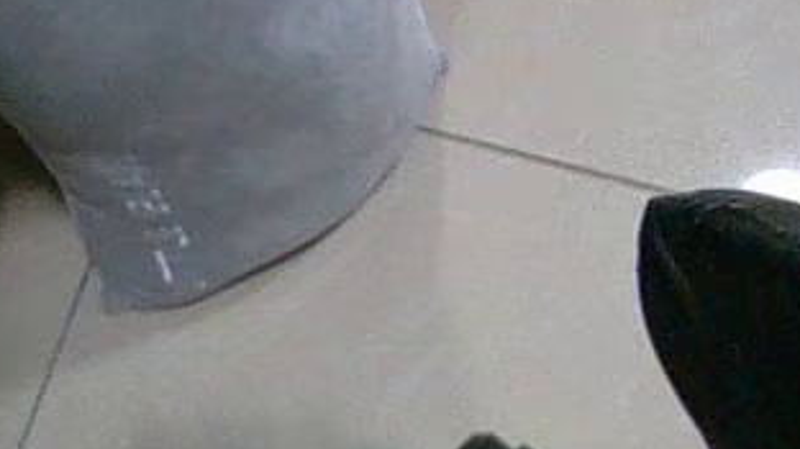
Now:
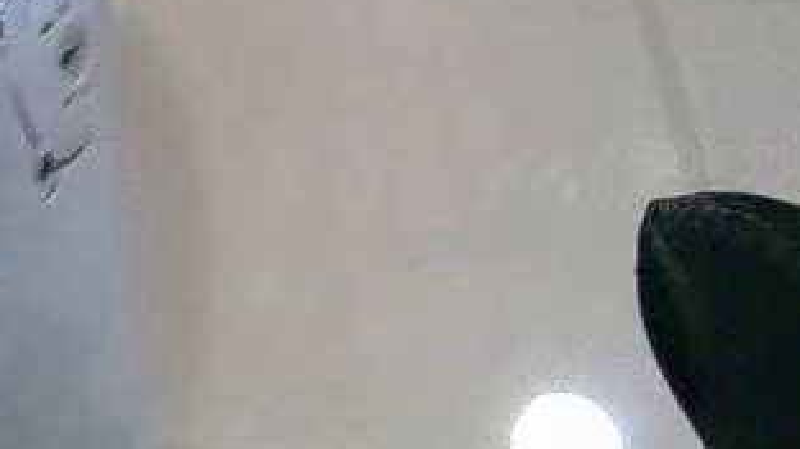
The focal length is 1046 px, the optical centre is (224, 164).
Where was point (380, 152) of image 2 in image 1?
out of view
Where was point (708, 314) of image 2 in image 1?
on the gripper
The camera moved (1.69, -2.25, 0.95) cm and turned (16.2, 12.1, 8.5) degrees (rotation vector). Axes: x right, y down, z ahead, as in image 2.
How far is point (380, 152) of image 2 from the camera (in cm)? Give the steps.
In image 1: out of view, so can't triangulate
Depth by eye ≈ 78.1 cm
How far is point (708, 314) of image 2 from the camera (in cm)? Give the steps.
In image 1: it moves with the camera, so can't triangulate
Depth by eye ≈ 9.0 cm
